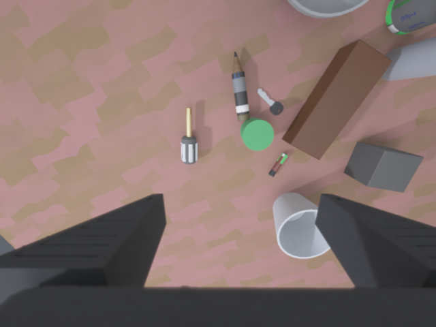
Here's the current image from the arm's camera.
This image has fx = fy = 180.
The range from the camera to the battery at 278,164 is 29.9 cm.
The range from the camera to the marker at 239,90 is 25.5 cm.
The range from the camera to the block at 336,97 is 23.3 cm.
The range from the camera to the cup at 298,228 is 32.5 cm.
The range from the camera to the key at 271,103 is 27.5 cm.
